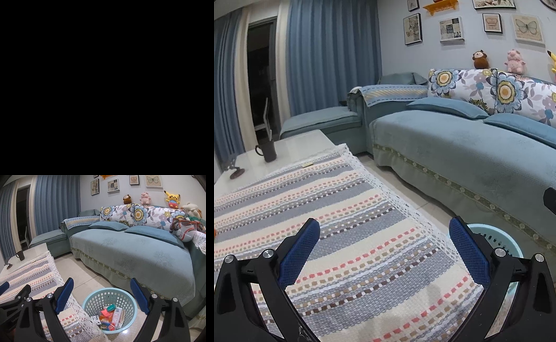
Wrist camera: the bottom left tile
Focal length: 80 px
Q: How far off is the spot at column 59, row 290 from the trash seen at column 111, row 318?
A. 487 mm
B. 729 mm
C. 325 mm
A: A
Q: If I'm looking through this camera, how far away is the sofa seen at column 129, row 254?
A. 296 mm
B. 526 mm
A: B
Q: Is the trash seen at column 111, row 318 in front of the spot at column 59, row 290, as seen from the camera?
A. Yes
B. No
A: B
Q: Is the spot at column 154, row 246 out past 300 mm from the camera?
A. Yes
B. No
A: A
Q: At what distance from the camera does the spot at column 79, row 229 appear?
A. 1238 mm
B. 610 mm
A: A
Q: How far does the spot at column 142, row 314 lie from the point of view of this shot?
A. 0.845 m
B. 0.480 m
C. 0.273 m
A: B
